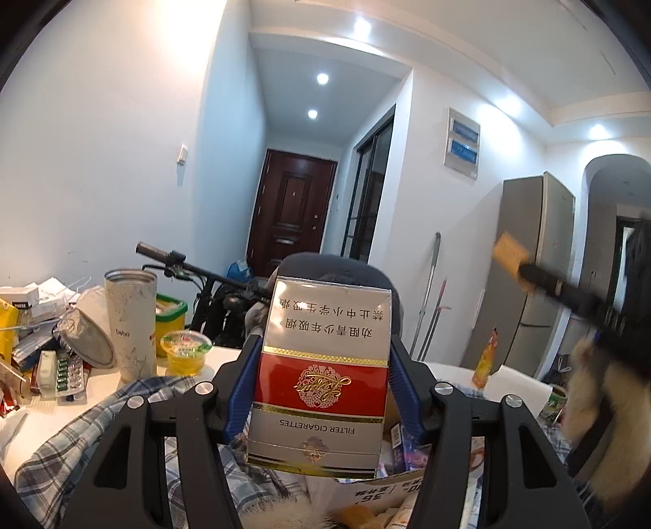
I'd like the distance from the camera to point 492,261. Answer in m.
1.66 metres
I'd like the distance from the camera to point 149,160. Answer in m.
0.76 metres
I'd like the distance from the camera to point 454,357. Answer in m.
1.79 metres
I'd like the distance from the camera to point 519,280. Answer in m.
0.15 metres
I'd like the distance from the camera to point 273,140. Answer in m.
3.67 metres
